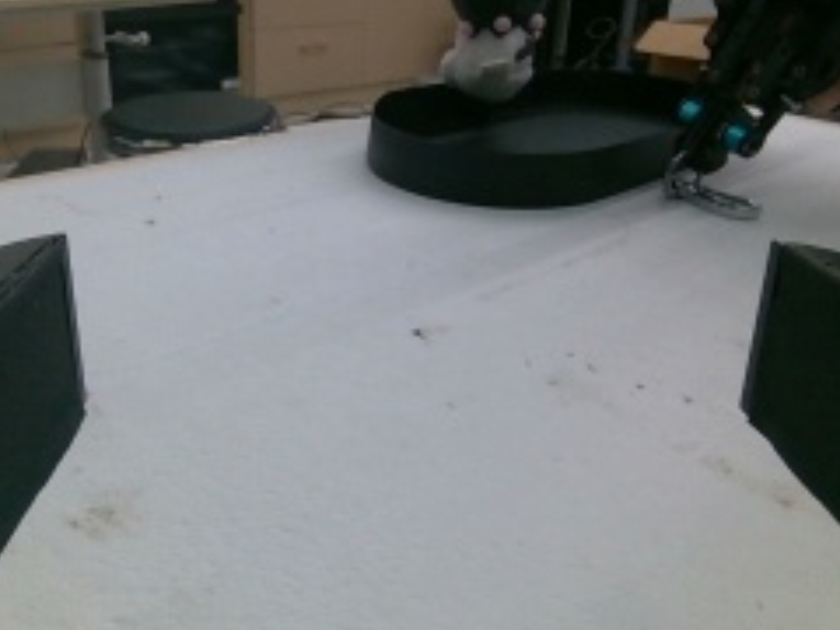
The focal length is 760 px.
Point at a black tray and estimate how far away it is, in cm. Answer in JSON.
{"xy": [453, 155], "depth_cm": 39.1}
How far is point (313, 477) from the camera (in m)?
0.20
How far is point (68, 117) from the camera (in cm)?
199.7
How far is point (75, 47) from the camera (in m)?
2.15
